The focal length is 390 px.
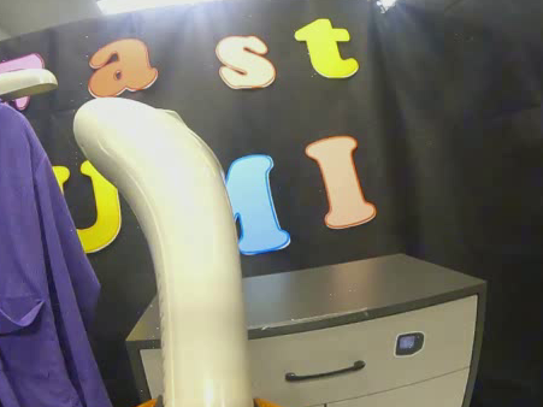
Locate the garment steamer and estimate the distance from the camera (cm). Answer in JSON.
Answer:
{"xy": [194, 312], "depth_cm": 12.1}

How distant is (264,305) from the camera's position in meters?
0.56

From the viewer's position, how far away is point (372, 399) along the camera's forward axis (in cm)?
47.7

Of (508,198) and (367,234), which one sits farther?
(367,234)

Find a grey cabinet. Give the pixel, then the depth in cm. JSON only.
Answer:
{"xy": [356, 360], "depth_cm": 47.7}

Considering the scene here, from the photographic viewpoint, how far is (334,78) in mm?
1175

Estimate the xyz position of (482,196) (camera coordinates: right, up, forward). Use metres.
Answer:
(0.518, 0.027, 0.870)

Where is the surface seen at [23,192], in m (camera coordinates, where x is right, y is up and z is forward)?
(-0.353, 0.025, 0.487)

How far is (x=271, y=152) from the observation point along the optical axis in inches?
44.33

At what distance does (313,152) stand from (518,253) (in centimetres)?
63.8

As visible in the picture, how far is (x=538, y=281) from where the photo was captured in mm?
690

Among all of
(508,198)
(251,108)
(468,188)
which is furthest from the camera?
(251,108)

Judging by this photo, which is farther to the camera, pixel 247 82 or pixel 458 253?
pixel 247 82

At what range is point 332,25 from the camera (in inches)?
47.31

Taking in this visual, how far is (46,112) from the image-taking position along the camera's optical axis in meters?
1.08

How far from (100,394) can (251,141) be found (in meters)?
0.86

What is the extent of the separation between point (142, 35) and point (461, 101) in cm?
101.2

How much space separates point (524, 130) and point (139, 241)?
102.0 cm

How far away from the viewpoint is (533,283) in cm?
70.2
